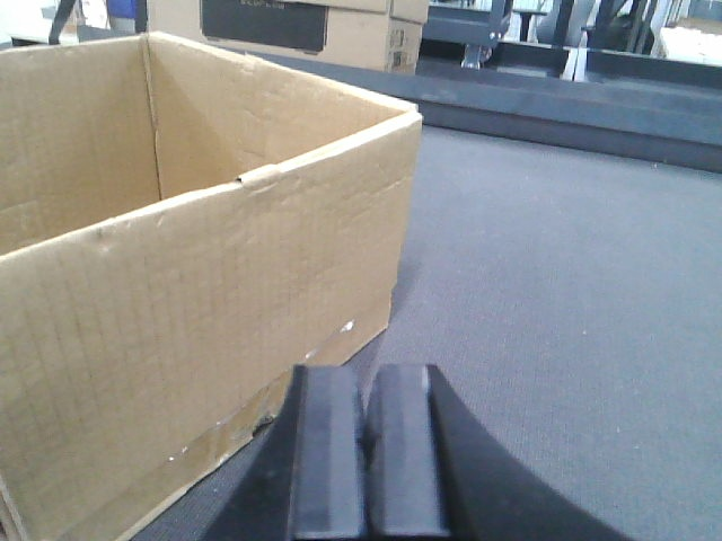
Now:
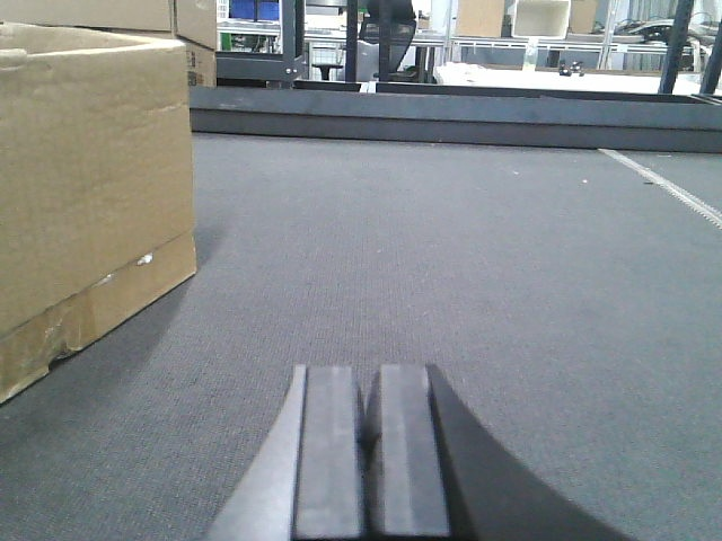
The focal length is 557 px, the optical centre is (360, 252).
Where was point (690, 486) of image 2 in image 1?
out of view
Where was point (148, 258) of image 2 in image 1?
[349, 325]
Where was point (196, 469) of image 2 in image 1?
out of view
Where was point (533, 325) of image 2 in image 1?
out of view
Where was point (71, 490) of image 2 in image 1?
out of view
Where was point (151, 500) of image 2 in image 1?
out of view
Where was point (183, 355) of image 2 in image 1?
hidden
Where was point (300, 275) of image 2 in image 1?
[494, 355]
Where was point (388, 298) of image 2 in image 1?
[592, 410]
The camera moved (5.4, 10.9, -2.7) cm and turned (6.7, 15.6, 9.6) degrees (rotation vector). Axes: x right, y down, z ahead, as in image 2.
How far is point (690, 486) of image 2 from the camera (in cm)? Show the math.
Same point in image 1: out of view, so can't triangulate
Depth ~ 29.1 cm
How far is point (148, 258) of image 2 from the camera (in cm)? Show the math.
Same point in image 1: (349, 325)
Lens distortion: small
With the camera's turn undone = (349, 325) rotated by (-6.7, -15.6, -9.6) degrees = (210, 411)
Disparity in y = 411 - 258 = 153 px
Pixels from centre = 411 - 252 = 159 px
Depth = (focal length * move down - pixels from centre * move ahead) / disparity = (557 * 10.9 - 159 * (-2.7)) / 153 = (6071.3 - (-429.3)) / 153 = 6500.6 / 153 = 42.5 cm
